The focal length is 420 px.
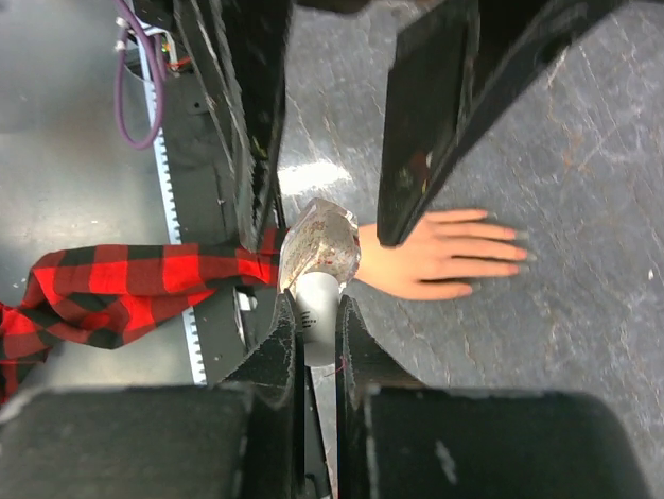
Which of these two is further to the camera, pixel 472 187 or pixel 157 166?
pixel 157 166

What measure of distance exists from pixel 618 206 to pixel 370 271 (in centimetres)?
25.6

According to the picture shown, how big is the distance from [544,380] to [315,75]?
40.0 centimetres

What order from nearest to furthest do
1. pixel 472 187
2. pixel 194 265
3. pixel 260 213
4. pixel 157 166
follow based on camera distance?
pixel 260 213
pixel 194 265
pixel 472 187
pixel 157 166

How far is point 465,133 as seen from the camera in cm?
11.6

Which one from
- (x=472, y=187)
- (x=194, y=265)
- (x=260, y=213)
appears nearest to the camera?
(x=260, y=213)

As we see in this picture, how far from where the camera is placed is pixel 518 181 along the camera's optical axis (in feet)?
1.390

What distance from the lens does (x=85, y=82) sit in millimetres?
495

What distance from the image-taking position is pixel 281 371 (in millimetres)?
85

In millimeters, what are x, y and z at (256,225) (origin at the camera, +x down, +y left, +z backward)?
(-7, 23, -128)

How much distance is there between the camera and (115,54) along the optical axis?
0.490 meters

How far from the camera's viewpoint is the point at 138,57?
485 mm

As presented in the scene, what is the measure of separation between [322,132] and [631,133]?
12.25 inches

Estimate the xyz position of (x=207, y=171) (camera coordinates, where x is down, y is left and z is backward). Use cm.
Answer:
(-8.8, 14.1, -46.7)

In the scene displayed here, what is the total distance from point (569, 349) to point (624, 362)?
2.06 inches

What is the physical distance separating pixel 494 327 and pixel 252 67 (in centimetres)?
39.7

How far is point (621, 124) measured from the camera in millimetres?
411

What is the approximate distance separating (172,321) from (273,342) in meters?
0.409

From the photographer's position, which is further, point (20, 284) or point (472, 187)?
point (20, 284)

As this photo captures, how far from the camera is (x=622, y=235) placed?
0.409 metres

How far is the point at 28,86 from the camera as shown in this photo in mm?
506

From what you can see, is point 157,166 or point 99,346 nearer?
point 99,346

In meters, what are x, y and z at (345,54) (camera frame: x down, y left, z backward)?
(-0.213, -0.014, -0.452)
